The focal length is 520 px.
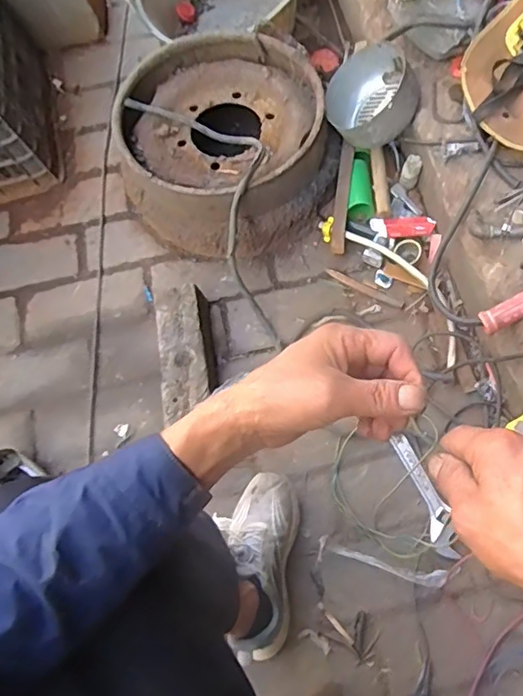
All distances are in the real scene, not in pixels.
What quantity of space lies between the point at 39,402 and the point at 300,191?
64.1 cm

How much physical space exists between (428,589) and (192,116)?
1008 millimetres

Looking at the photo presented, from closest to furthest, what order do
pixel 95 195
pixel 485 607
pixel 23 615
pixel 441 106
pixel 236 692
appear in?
1. pixel 23 615
2. pixel 236 692
3. pixel 485 607
4. pixel 441 106
5. pixel 95 195

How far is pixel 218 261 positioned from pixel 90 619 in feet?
2.735

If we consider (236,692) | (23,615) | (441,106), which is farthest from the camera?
(441,106)

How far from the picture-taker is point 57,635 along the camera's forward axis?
343 millimetres

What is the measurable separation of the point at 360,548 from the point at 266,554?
16.0cm

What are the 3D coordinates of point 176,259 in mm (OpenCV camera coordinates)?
(-153, -170, 1164)

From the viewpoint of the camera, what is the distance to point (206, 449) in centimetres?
35.4

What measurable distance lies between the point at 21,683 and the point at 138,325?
0.827 metres

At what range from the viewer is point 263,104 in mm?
1139

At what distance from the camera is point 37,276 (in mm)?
1227

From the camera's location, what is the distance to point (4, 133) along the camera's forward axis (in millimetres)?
1190

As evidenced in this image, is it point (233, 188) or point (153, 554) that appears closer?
point (153, 554)

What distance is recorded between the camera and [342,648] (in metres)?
0.776

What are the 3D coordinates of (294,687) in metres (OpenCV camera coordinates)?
(0.056, 0.524, 0.767)

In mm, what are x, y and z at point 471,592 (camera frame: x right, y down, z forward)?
(339, 397, 757)

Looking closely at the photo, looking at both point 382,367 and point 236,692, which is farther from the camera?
point 236,692

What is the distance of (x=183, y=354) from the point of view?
39.09 inches

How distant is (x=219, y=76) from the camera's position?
118.3 centimetres

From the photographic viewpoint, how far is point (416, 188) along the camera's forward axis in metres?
1.060

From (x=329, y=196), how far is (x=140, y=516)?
0.884m
